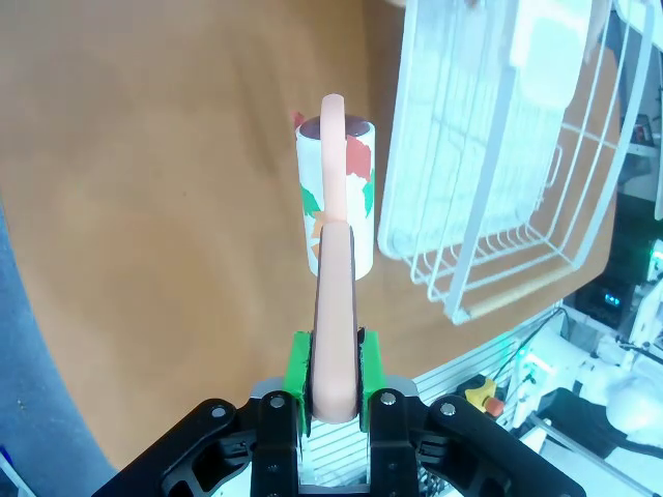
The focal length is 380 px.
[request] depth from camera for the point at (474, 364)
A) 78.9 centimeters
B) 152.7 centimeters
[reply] A
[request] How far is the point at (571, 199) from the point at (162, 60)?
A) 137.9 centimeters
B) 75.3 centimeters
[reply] B
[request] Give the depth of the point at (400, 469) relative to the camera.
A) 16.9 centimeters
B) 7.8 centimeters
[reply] B
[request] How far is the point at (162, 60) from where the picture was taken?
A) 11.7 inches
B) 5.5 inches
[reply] A
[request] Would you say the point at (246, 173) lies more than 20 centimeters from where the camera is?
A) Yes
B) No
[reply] A
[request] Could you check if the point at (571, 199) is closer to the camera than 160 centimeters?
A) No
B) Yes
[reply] B
